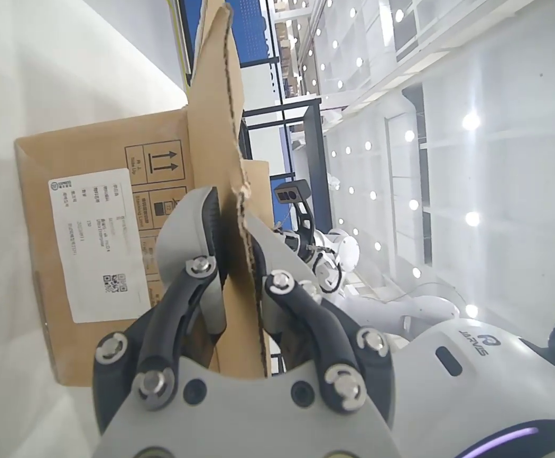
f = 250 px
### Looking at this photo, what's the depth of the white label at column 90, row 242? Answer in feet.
0.6 ft

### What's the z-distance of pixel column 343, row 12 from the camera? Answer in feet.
16.6 ft

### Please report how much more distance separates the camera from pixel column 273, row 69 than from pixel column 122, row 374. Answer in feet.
9.2 ft

